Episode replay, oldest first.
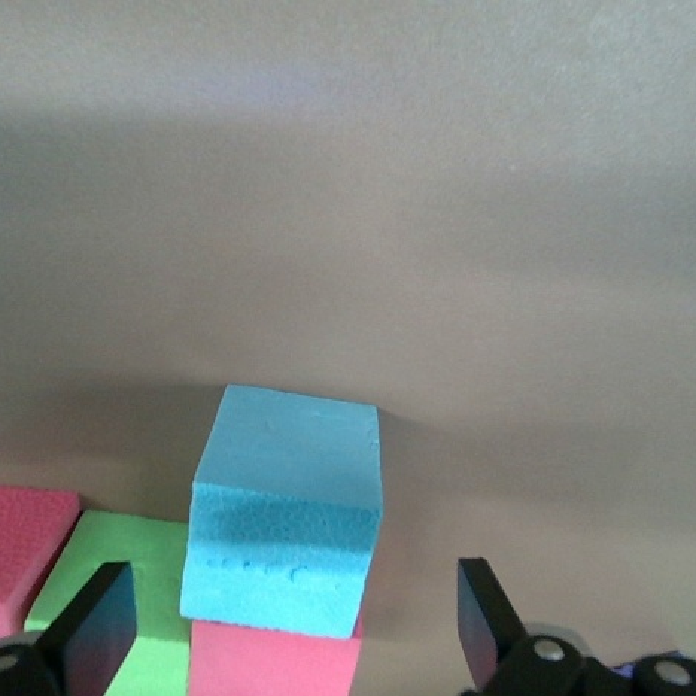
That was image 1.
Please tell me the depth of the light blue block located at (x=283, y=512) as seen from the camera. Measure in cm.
about 17.1 centimetres

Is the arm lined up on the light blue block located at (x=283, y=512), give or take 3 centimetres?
yep

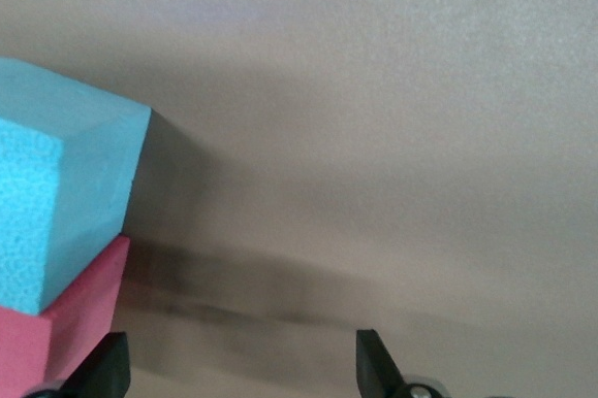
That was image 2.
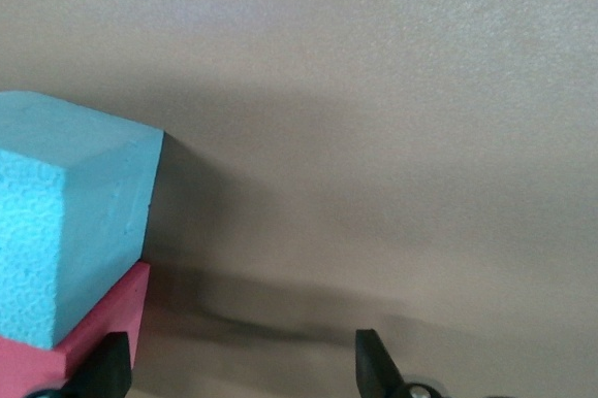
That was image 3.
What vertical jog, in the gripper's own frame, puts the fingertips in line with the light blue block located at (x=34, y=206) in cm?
6.3 centimetres up

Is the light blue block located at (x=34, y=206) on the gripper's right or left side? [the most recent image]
left

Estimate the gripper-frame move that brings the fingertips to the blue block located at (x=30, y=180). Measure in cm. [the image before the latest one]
5.2 centimetres to the left, then 6.9 centimetres up, then 5.2 centimetres back

